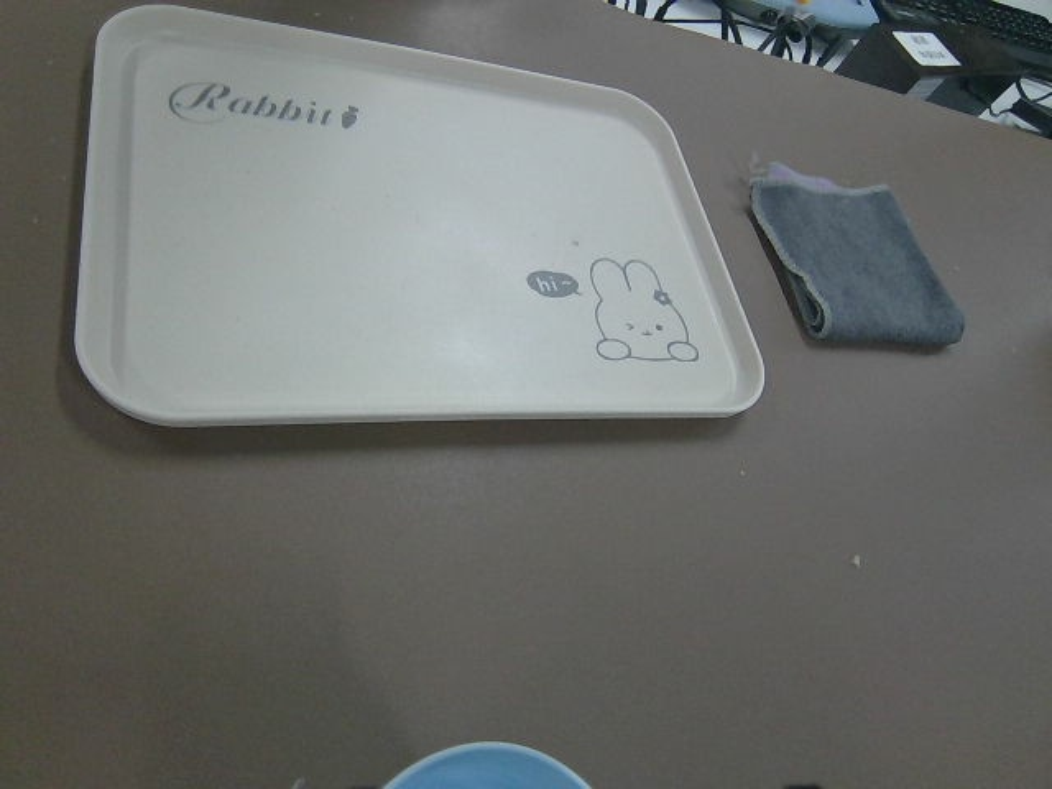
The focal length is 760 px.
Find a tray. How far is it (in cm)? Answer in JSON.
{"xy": [341, 229], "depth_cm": 34.7}
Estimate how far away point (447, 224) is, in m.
0.373
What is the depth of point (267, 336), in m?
0.307
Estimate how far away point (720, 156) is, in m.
0.492
